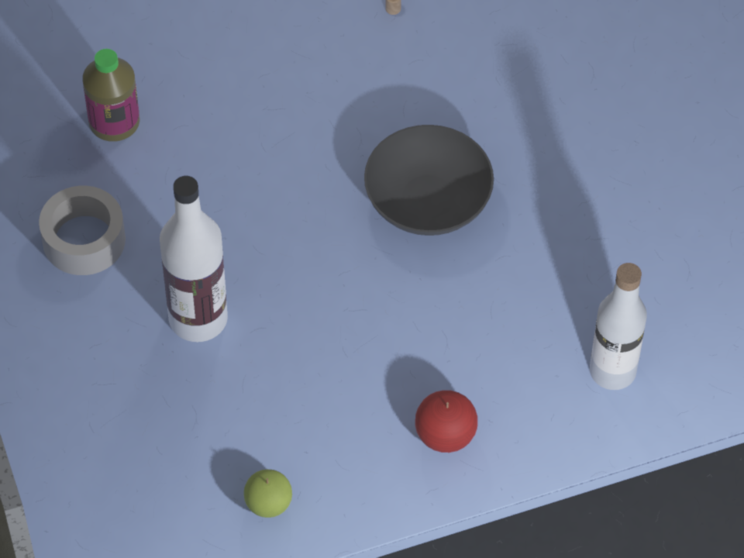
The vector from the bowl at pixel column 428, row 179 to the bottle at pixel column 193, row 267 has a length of 42 cm.
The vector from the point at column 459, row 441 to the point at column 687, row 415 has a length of 30 cm.
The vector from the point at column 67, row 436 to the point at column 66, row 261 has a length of 24 cm.
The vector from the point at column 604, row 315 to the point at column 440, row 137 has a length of 41 cm.
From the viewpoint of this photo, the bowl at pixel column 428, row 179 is 352 cm away.
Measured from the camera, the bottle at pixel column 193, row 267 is 324 cm away.
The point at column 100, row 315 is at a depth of 341 cm.
